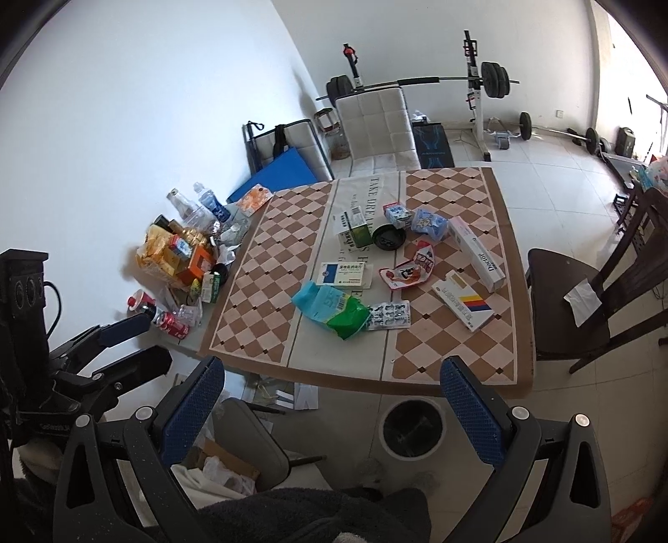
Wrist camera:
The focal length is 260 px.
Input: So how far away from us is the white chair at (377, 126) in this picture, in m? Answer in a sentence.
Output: Along the camera's viewing axis, the white chair at (377, 126) is 1.280 m out.
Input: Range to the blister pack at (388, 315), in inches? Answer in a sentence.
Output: The distance from the camera to the blister pack at (388, 315) is 22.2 in.
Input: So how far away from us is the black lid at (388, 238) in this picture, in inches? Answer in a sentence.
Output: The estimated depth of the black lid at (388, 238) from the camera is 26.4 in.
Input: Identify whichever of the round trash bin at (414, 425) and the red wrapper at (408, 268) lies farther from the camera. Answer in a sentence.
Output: As for the round trash bin at (414, 425) and the red wrapper at (408, 268), the farther away is the round trash bin.
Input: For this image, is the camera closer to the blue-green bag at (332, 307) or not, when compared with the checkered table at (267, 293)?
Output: yes
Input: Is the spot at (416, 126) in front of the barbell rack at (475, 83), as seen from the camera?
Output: no
